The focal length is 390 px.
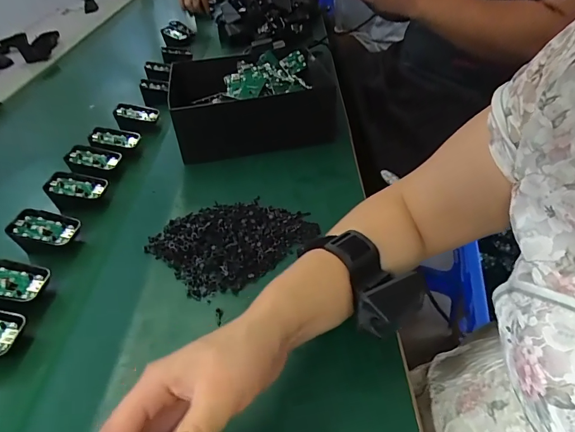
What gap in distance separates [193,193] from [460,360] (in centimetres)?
36.5

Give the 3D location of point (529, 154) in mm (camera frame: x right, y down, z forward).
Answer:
(140, -36, 228)

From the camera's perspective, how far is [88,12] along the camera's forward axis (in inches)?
50.97

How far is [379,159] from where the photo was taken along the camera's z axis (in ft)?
2.679

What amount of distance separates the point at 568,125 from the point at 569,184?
32 mm

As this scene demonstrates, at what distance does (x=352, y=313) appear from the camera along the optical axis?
0.320 metres

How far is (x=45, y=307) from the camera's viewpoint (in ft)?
1.337

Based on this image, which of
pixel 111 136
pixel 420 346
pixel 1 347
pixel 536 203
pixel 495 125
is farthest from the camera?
pixel 420 346

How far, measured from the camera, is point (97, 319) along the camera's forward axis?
404mm

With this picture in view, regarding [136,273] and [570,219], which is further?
[136,273]

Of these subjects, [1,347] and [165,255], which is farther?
[165,255]

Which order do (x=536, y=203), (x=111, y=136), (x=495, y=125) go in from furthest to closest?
(x=111, y=136), (x=495, y=125), (x=536, y=203)

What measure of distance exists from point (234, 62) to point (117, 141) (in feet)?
0.750

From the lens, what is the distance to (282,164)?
1.855 feet

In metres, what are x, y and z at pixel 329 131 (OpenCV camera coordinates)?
(0.060, -0.122, 0.570)

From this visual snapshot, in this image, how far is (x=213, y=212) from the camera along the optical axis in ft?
1.551

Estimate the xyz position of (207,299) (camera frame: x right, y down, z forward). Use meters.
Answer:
(-0.079, 0.083, 0.390)

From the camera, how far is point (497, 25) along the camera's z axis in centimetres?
56.7

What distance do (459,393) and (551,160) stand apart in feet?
0.709

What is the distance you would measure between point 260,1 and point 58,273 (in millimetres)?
771

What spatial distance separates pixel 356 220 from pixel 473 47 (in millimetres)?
443

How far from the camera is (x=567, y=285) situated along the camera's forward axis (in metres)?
0.215

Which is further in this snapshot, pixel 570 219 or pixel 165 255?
pixel 165 255
